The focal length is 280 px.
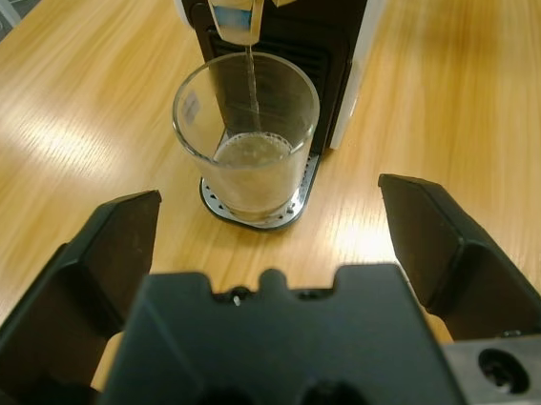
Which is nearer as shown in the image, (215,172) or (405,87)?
(215,172)

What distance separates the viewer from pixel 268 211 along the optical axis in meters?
0.189

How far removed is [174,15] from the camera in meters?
0.342

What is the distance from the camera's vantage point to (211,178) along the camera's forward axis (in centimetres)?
15.2

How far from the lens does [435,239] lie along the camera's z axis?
86mm

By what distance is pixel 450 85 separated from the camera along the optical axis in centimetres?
28.5

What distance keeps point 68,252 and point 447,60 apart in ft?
1.201

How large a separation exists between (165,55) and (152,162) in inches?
5.35

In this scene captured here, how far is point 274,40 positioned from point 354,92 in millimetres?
70

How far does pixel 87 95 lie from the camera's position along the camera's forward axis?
0.295 m

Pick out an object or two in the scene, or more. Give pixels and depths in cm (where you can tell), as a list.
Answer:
- white coffee machine (359, 50): 14.5 cm
- clear glass tumbler (245, 136)

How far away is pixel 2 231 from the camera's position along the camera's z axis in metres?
0.236

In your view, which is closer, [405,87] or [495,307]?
[495,307]

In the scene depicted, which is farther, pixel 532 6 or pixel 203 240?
pixel 532 6

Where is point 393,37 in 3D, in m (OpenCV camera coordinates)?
(0.135, -0.181, 0.315)

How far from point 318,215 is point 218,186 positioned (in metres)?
0.103

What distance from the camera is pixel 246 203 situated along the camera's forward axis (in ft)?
0.569

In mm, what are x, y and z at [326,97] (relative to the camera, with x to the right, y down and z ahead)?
(34, -64, 174)
